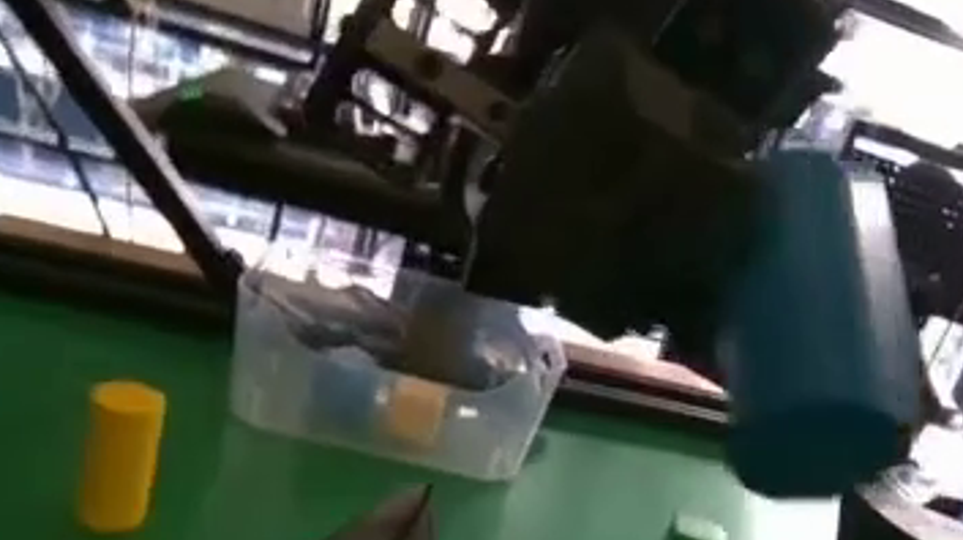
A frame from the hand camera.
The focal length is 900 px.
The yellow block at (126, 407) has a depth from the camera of 38 centimeters.
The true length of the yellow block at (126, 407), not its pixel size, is 7 centimeters.
